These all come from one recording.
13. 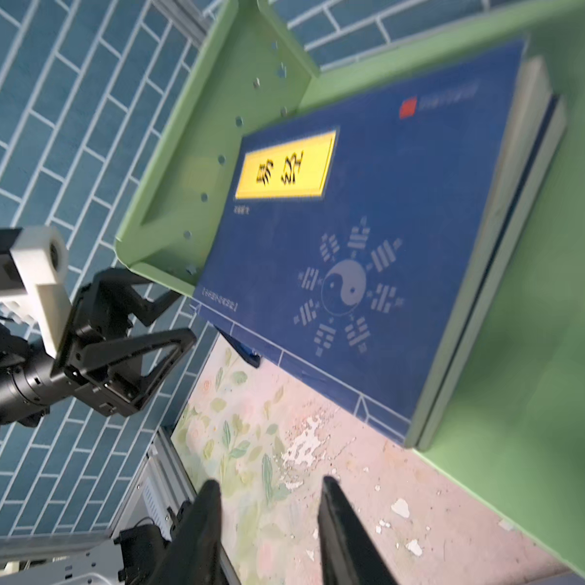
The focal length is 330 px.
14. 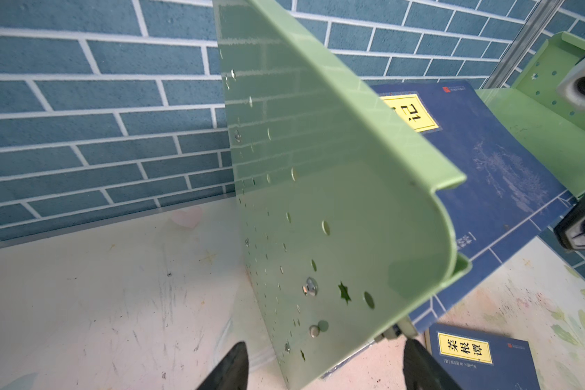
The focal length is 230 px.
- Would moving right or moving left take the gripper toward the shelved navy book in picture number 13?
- Right.
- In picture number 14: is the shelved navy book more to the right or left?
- Right.
